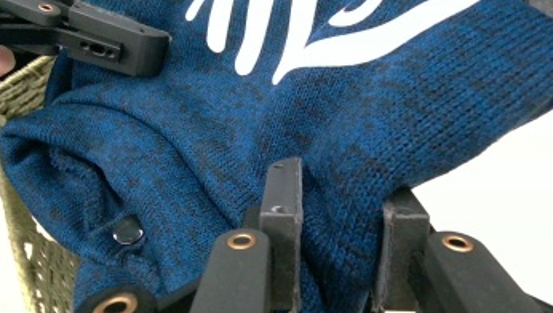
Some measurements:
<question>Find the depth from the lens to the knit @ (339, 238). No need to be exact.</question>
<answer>3 inches.</answer>
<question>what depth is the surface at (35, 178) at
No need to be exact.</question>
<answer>6 inches.</answer>
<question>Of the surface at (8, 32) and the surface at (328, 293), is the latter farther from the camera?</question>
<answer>No.</answer>
